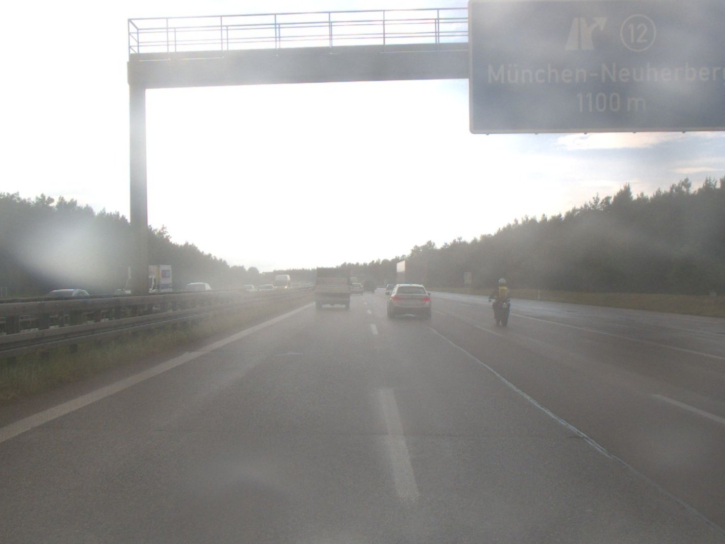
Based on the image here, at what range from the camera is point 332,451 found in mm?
7592

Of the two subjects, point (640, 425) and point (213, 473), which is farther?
point (640, 425)

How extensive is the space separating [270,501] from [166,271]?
54.9m

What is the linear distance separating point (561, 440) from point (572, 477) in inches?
67.6

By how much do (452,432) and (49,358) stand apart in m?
7.76

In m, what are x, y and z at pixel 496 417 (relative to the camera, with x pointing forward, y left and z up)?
(9.63, -1.59, -1.63)

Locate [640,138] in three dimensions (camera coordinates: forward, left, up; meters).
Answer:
(22.65, -7.74, 3.53)

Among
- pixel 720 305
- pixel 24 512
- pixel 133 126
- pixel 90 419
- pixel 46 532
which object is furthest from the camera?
pixel 720 305

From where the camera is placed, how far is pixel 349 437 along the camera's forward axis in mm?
8231

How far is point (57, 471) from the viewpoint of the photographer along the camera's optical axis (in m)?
6.70

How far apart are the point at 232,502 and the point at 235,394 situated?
5.63 meters

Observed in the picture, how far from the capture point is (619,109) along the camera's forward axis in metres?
22.3

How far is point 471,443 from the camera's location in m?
7.99

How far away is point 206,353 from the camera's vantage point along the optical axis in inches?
716

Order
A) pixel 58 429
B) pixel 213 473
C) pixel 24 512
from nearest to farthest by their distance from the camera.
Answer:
pixel 24 512 < pixel 213 473 < pixel 58 429

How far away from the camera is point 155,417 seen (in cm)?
960

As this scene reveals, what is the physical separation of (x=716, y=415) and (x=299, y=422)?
16.5 feet

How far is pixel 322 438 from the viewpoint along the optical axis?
8243mm

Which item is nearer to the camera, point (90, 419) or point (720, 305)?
point (90, 419)

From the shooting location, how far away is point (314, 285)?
45254 mm

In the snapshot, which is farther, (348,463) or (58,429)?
(58,429)

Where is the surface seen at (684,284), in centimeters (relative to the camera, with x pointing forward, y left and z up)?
(4691, -1858, -68)

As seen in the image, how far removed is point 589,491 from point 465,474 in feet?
3.38
